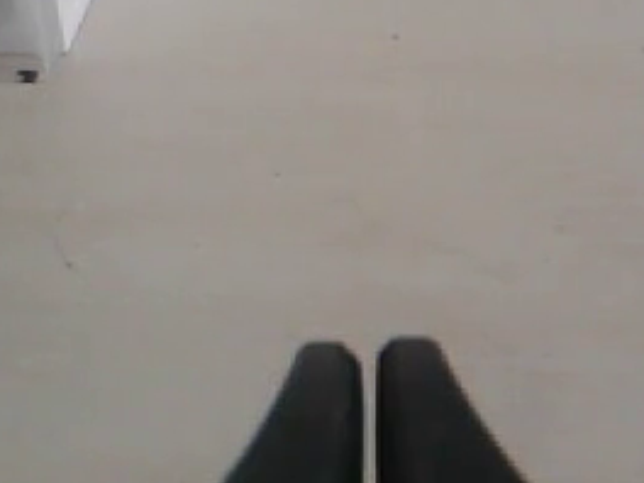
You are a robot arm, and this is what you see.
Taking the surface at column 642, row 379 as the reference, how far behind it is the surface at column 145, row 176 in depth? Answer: 7.7 cm
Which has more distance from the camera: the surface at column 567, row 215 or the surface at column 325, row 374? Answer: The surface at column 567, row 215
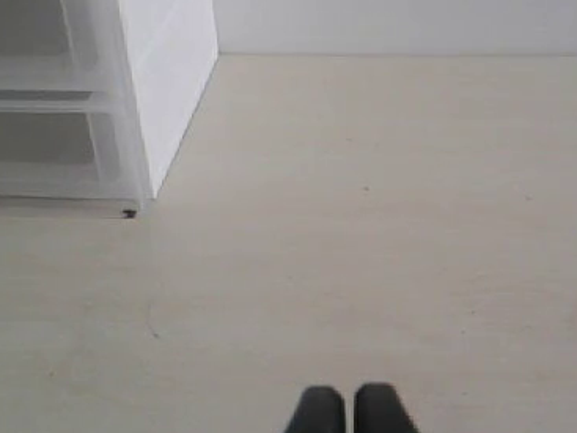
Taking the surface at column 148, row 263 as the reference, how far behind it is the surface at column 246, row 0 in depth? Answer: 21.4 cm
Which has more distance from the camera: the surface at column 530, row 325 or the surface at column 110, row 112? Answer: The surface at column 110, row 112
